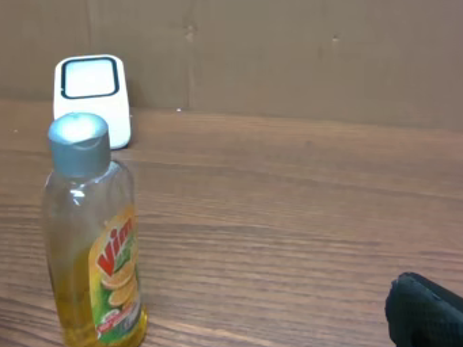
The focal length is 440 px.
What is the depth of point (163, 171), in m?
0.501
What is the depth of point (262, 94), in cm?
61.8
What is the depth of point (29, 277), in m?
0.355
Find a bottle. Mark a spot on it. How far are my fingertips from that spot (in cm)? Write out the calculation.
Where the fingertips would meet: pixel (177, 293), depth ~ 9.5 cm
Bottle: pixel (90, 216), depth ~ 23.3 cm
Forward = object depth - fingertip depth = 23.3 - 9.5 = 13.8 cm
Right of the fingertips ~ -4.6 cm
Down from the fingertips ~ 1.0 cm
Distance = sqrt(forward**2 + right**2 + down**2) = sqrt(13.8**2 + (-4.6)**2 + 1.0**2) = 14.6 cm
